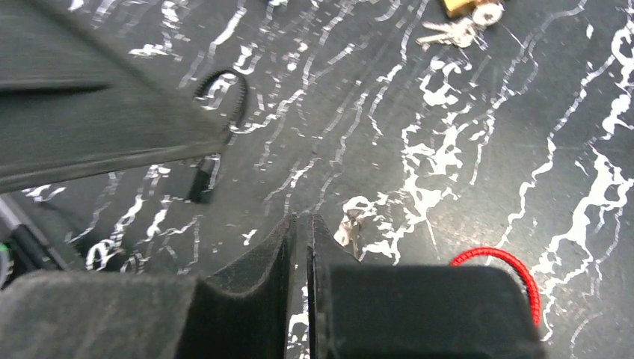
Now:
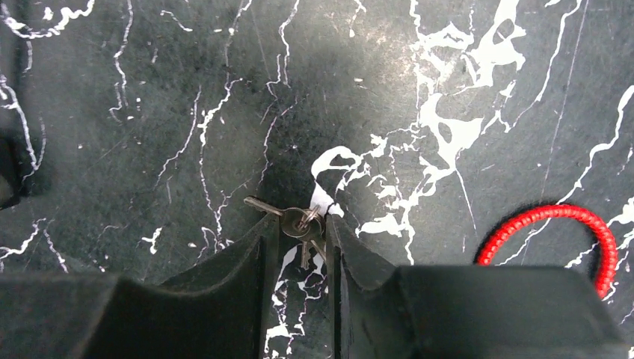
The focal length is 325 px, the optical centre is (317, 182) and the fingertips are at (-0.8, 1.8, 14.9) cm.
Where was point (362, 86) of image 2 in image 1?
[377, 167]
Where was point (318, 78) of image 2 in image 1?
[355, 162]
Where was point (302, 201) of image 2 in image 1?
[335, 224]
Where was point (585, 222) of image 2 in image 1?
[513, 264]
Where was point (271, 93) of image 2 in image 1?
[331, 166]
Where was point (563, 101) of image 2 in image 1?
[486, 186]
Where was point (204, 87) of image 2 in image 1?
[301, 159]
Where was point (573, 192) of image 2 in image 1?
[503, 243]
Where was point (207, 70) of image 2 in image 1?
[304, 152]
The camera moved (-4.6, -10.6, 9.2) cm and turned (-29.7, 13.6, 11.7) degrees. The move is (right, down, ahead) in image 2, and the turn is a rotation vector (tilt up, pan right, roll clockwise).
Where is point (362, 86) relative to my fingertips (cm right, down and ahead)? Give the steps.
Same point in image 1: (377, 167)
Lens distortion: small
Without the rotation = (377, 167) rotated by (29.7, -13.6, -11.7) degrees = (277, -28)
Parallax in y = -28 − 86 = -114 px
Pixels from centre = -28 − 182 = -210 px
Depth = (focal length × move down − pixels from centre × move ahead) ÷ parallax = (325 × (-10.6) − (-210) × 9.2) ÷ (-114) = (-3445 − (-1932)) ÷ (-114) = -1513 ÷ (-114) = 13.3 cm
Right of the camera = (x − centre x) × depth ÷ focal length = (362 − 317) × 13.3 ÷ 325 = 1.8 cm
Down from the camera = (y − centre y) × depth ÷ focal length = (86 − 182) × 13.3 ÷ 325 = -3.9 cm
From the fingertips = (right, down, depth) − fingertips = (1.8, -3.9, 13.3) − (-0.8, 1.8, 14.9) = (2.6, -5.7, -1.6) cm
Between the fingers? no
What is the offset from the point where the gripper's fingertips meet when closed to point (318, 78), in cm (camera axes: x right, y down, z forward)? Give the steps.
Same point in image 1: (355, 162)
Lens distortion: small
Without the rotation = (355, 162) rotated by (29.7, -13.6, -11.7) degrees = (250, -31)
Parallax in y = -31 − 78 = -109 px
Pixels from centre = -31 − 182 = -213 px
Depth = (focal length × move down − pixels from centre × move ahead) ÷ parallax = (325 × (-10.6) − (-213) × 9.2) ÷ (-109) = (-3445 − (-1959.6)) ÷ (-109) = -1485.4 ÷ (-109) = 13.6 cm
Right of the camera = (x − centre x) × depth ÷ focal length = (318 − 317) × 13.6 ÷ 325 = 0.0 cm
Down from the camera = (y − centre y) × depth ÷ focal length = (78 − 182) × 13.6 ÷ 325 = -4.4 cm
From the fingertips = (right, down, depth) − fingertips = (0.0, -4.4, 13.6) − (-0.8, 1.8, 14.9) = (0.8, -6.2, -1.3) cm
Between the fingers? no
